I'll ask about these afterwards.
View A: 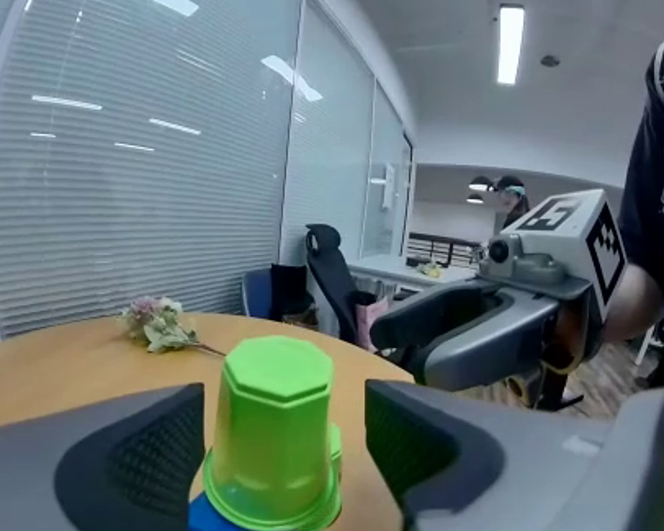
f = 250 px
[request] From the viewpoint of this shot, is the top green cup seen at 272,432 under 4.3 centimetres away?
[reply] no
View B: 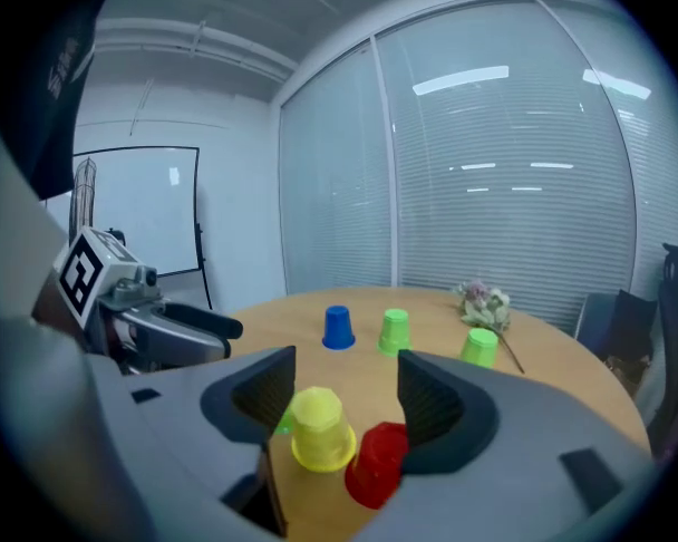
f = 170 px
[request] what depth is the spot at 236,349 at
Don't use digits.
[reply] thirty-three centimetres
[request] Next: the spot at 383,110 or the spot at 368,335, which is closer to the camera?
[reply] the spot at 368,335
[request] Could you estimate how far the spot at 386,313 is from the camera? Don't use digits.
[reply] thirty-two centimetres
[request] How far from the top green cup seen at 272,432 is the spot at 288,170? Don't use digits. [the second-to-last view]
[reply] one hundred twenty centimetres
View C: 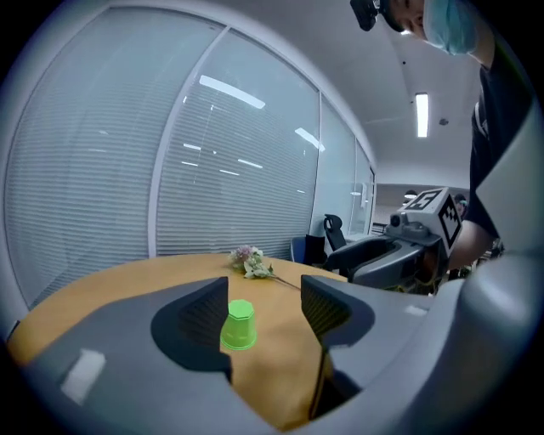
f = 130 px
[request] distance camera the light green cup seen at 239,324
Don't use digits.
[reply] seventeen centimetres
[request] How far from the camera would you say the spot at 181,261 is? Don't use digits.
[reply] forty-five centimetres
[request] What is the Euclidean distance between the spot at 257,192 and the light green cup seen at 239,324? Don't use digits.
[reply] sixty-six centimetres
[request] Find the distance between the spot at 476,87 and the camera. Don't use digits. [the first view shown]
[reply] three hundred twenty-two centimetres
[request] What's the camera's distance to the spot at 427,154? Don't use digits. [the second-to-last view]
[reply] sixty centimetres
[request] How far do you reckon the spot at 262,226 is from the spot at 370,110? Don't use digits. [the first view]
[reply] one hundred sixty centimetres
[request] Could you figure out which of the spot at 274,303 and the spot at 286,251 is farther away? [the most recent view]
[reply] the spot at 286,251
